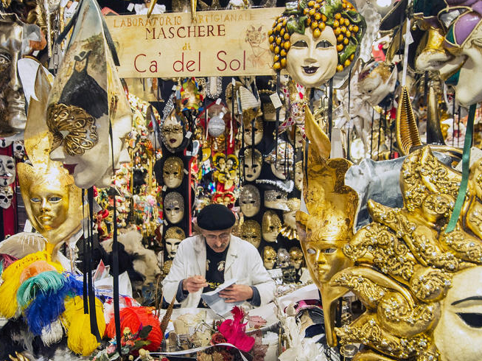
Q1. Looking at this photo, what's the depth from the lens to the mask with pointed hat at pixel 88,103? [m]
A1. Depth: 0.949 m.

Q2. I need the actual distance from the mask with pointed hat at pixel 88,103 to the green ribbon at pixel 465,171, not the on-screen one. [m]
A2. Roughly 0.666 m in a straight line.

